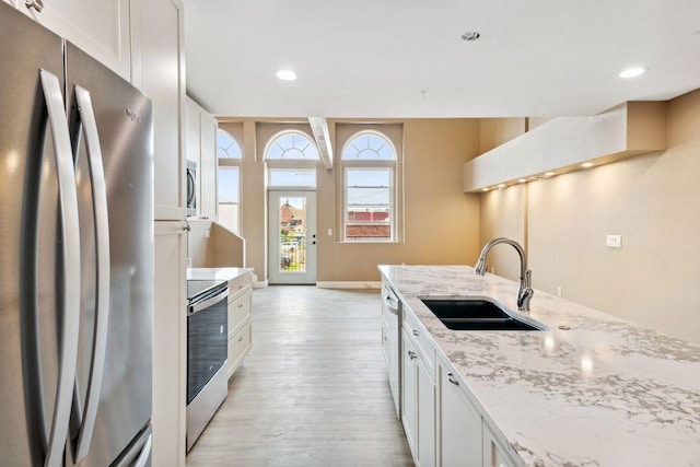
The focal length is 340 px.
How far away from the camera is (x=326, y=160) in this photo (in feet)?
20.4

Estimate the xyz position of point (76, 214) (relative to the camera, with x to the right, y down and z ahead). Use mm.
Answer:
(-592, -40, 744)

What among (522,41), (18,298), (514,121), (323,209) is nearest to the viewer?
(18,298)

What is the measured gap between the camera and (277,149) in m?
7.27

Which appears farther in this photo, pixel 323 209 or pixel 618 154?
pixel 323 209

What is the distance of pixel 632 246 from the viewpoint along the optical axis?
3.46 m

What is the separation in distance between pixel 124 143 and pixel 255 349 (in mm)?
3037

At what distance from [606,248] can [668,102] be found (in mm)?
1519

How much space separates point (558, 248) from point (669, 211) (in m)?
1.60

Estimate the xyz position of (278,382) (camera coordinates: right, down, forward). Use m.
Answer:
(-0.60, 1.24, 2.87)

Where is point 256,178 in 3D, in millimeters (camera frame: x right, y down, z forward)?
(-1917, -1121, 7059)

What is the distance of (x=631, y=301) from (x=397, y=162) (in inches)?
187

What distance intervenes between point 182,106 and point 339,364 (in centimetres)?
252

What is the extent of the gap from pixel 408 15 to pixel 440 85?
107cm

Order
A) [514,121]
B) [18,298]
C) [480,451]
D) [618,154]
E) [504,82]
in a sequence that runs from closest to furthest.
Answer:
[18,298], [480,451], [504,82], [618,154], [514,121]

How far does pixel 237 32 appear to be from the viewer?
201cm

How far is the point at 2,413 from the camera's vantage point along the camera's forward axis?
642 mm

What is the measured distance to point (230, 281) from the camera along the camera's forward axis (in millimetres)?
2551

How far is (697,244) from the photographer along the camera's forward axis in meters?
2.85

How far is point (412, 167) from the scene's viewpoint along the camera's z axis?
280 inches

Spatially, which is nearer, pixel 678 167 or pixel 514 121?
pixel 678 167

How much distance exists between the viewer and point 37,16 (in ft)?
2.72
